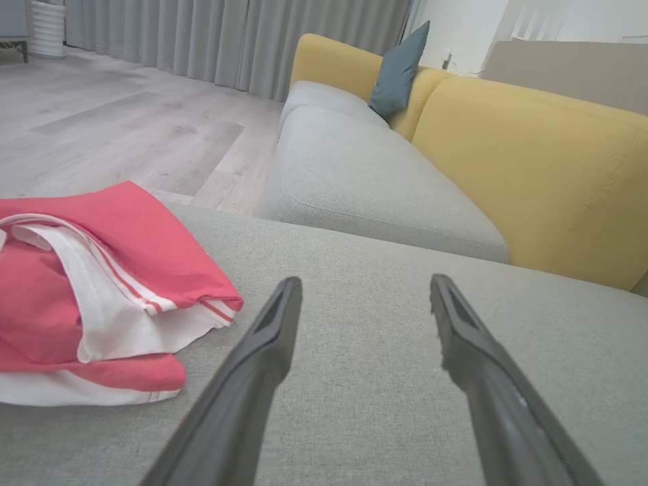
(1) From the garment at (67, 298), how far is the spot at (536, 304)?
1. 25.3 centimeters
2. 48.1 centimeters
Solution: 2
(2) How far are the spot at (206, 331) and the spot at (354, 428) from each other?
1. 8.8 centimeters
2. 30.3 centimeters
3. 13.3 centimeters
4. 20.1 centimeters
Solution: 3
(3) Which is closer to where the photo was taken from, the garment at (67, 298) or the spot at (611, 271)?
1. the garment at (67, 298)
2. the spot at (611, 271)
Solution: 1
(4) How far does the spot at (206, 331) lie from the point of view of this shot?
1. 7.4 centimeters
2. 14.0 centimeters
3. 49.8 centimeters
4. 26.4 centimeters
Solution: 4
(5) Please verify whether the lens is less than 44 centimeters from the spot at (410, 389).
1. Yes
2. No
Solution: 1
(6) The spot at (489, 239) — depth?
1. 71.4 centimeters
2. 16.2 centimeters
3. 7.7 centimeters
4. 34.0 centimeters
Solution: 1
(7) Which lies at the greater depth: the spot at (536, 304) or the spot at (354, 428)?
1. the spot at (536, 304)
2. the spot at (354, 428)
Solution: 1
